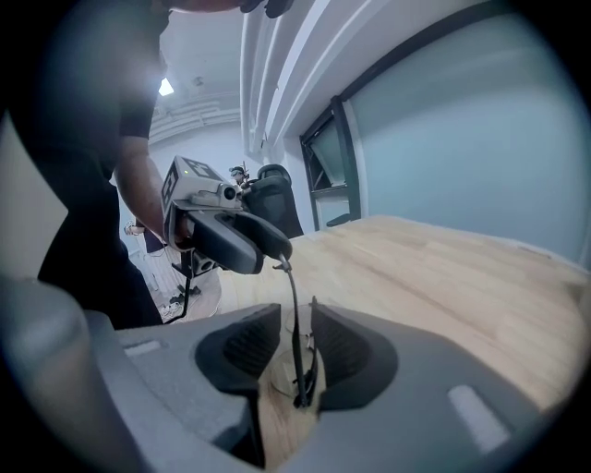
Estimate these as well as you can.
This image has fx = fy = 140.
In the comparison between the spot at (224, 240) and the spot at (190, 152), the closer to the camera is the spot at (224, 240).
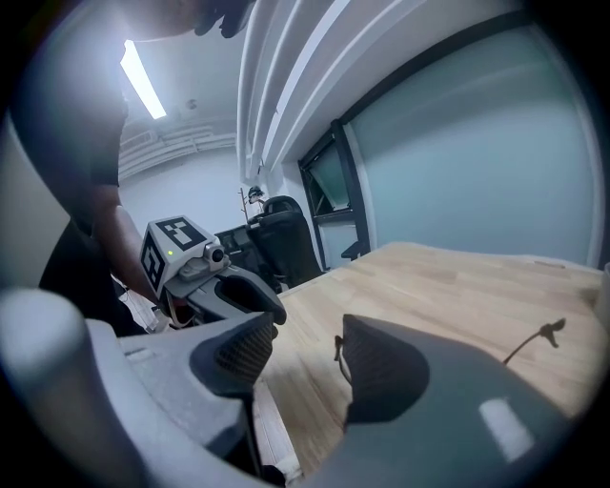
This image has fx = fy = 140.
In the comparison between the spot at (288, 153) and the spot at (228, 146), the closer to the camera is the spot at (288, 153).
